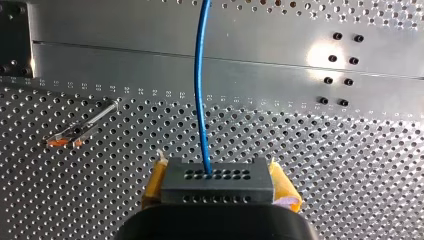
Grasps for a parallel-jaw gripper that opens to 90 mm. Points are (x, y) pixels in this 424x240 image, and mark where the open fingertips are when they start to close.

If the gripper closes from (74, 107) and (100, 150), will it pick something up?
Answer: Yes

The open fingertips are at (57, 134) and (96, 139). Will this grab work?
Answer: No

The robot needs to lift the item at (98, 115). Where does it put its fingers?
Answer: [[62, 123], [91, 150]]

